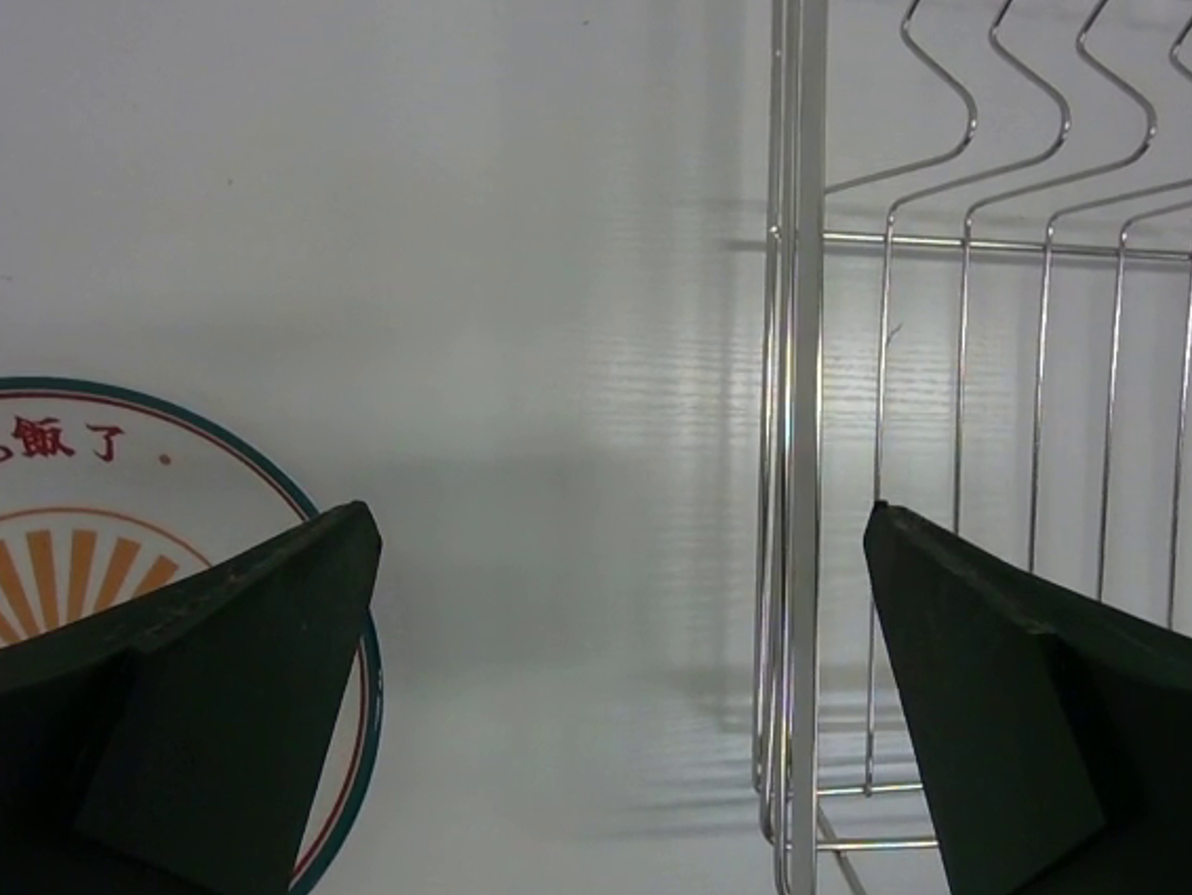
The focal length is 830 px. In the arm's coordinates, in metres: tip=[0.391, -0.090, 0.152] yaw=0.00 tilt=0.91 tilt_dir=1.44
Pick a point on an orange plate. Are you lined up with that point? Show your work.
Orange plate: at (100, 525)
Spot straight below the gripper: (565, 484)
Gap right in the image ≈ -0.149 m
Gap up in the image ≈ -0.011 m
Image right, in the arm's axes = (cos(yaw), sin(yaw)) = (cos(0.00), sin(0.00)) = (1.000, 0.000)
Image up, in the arm's axes = (-sin(yaw), cos(yaw)) = (0.000, 1.000)
Move = gap right * image right + gap up * image up = -0.149 * (1.000, 0.000) + (-0.011) * (0.000, 1.000) = (-0.149, -0.011) m
Goal = tip + move = (0.391, -0.090) + (-0.149, -0.011) = (0.242, -0.101) m
Length of the move = sqrt((-0.149)^2 + (-0.011)^2) = 0.149 m
Lined up (within 0.02 m)? 0.149 >= 0.02, so no
